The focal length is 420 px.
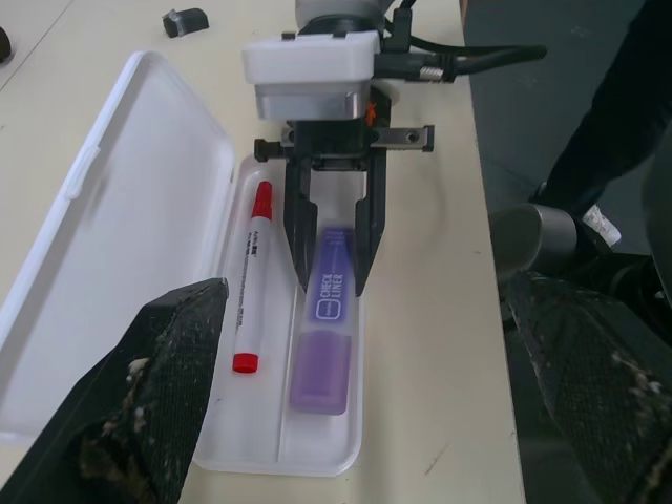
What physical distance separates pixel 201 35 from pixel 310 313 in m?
0.304

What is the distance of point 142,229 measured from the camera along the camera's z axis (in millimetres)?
202

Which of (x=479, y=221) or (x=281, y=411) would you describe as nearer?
(x=281, y=411)

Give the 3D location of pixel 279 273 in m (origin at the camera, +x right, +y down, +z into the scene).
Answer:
(-0.034, 0.012, 0.254)

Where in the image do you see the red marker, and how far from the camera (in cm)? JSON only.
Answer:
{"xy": [250, 277], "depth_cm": 24.9}

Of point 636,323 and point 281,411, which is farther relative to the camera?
point 281,411

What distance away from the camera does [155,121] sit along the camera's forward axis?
21.7 centimetres

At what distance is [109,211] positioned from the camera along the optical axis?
184mm

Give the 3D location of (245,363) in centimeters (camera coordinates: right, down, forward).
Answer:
(-4.8, 5.8, 22.0)

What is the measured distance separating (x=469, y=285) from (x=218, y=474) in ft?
0.574

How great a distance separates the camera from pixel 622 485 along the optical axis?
0.206 ft

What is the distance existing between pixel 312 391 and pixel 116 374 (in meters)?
0.157

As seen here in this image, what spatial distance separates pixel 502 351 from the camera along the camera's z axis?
0.774 ft

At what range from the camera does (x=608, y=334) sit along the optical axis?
67 millimetres

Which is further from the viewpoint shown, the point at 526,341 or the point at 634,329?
the point at 526,341

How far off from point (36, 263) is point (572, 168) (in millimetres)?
997

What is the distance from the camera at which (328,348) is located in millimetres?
217

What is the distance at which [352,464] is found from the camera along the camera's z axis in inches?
8.12
